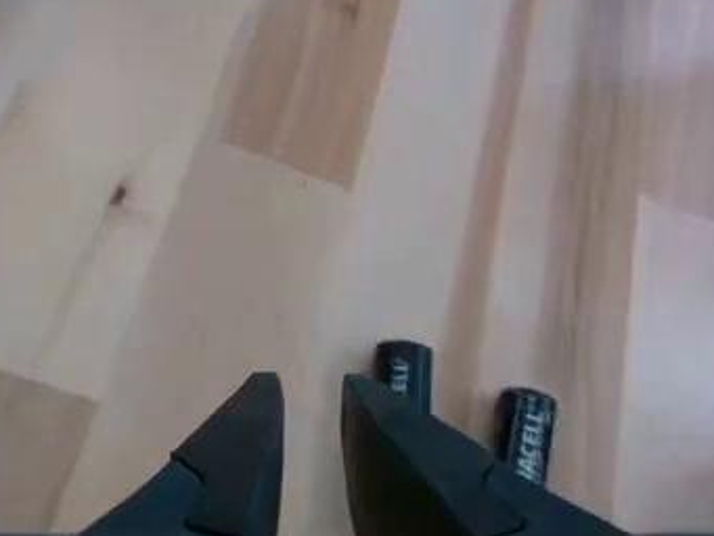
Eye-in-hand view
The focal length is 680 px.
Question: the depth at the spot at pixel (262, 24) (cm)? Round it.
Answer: 19

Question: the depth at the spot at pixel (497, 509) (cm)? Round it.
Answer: 7

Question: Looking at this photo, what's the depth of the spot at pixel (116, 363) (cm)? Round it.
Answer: 15

